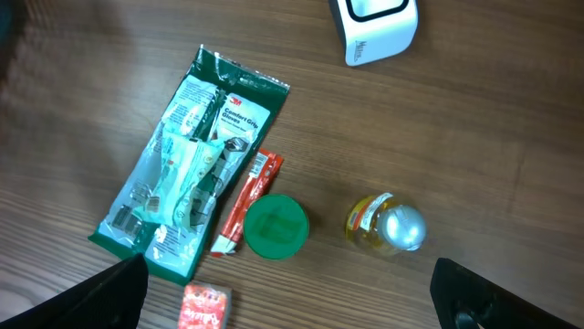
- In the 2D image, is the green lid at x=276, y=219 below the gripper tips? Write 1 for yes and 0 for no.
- 0.
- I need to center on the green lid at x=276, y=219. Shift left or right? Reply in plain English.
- Left, I think.
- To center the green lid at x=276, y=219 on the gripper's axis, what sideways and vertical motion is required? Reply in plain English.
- The alignment correction needed for the green lid at x=276, y=219 in the gripper frame is 1.3 cm to the left and 10.4 cm down.
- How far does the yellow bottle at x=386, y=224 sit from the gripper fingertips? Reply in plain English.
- Something like 13.7 cm.
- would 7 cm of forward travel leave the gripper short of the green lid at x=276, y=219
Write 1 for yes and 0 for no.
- 1
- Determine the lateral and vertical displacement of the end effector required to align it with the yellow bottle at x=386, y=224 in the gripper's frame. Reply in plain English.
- Go 7.0 cm to the right and 5.7 cm down.
